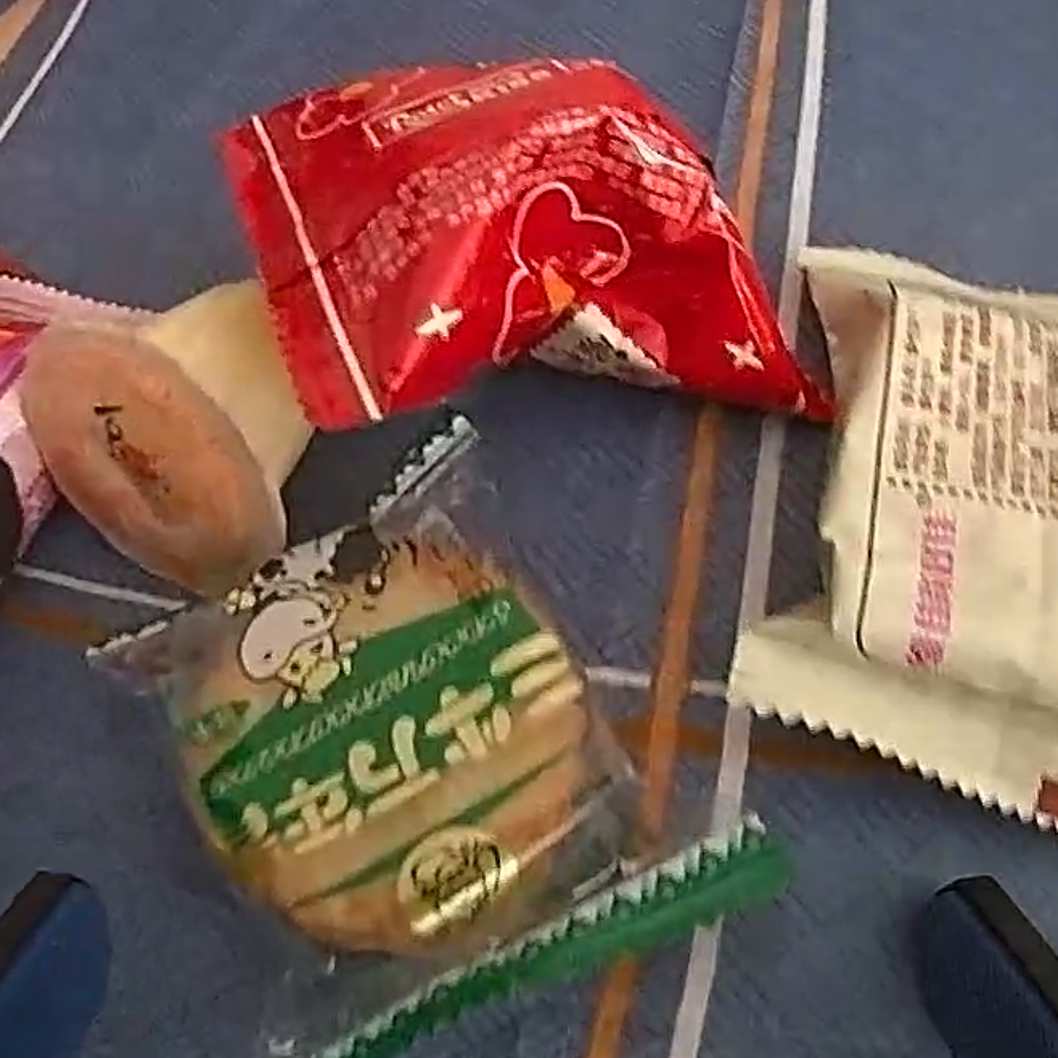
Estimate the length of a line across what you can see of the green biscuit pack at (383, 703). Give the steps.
True span ≈ 6.1 cm
Edge pixels: (305, 543), (524, 991)
Span in the image = √((524 - 305)² + (991 - 543)²) = 499 px
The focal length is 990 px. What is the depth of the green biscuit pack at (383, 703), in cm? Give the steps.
Depth = focal length × true span / span in the image = 990 × 6.1 / 499 = 12.1 cm
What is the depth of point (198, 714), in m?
0.12
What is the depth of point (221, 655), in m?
0.12
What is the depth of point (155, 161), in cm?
19.5
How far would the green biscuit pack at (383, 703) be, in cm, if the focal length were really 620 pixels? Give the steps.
Depth = focal length × true span / span in the image = 620 × 6.1 / 499 = 7.6 cm
